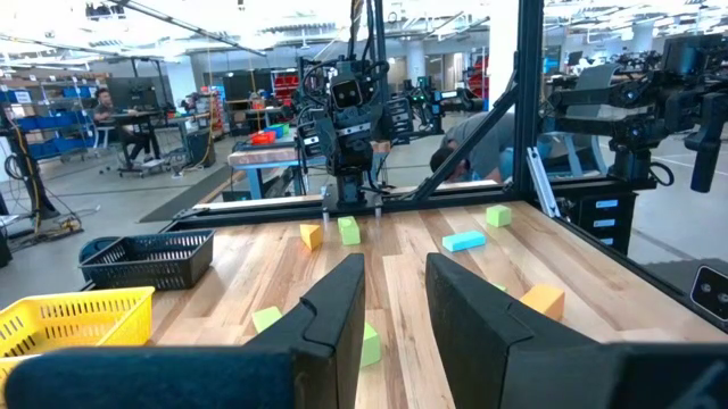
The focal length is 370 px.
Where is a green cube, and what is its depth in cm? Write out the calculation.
Position in the image: (372, 342)
Edges: (370, 326), (370, 364)
Apparent span = 364 - 326 = 38 px
Physical span ~ 3.6 cm
Depth = focal length * physical span / apparent span = 370 * 3.6 / 38 = 35.1 cm
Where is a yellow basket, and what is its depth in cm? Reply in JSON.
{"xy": [89, 318], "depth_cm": 42.0}
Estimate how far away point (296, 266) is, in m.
0.571
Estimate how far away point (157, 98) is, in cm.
481.0
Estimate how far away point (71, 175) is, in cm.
521.7
